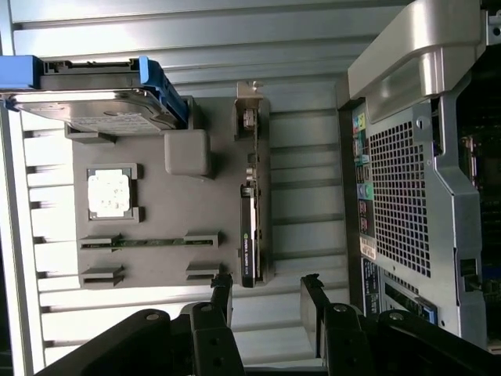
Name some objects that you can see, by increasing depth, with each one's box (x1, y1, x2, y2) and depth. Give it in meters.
- gray plastic block: [164, 129, 211, 176]; 0.202 m
- hard drive: [9, 89, 176, 136]; 0.232 m
- gray plastic block: [64, 124, 117, 144]; 0.298 m
- gray plastic block: [77, 235, 121, 253]; 0.316 m
- gray plastic block: [182, 96, 206, 129]; 0.318 m
- gray plastic block: [81, 266, 124, 288]; 0.318 m
- gray plastic block: [184, 231, 220, 248]; 0.319 m
- gray plastic block: [186, 263, 222, 280]; 0.323 m
- CPU processor: [87, 164, 139, 222]; 0.324 m

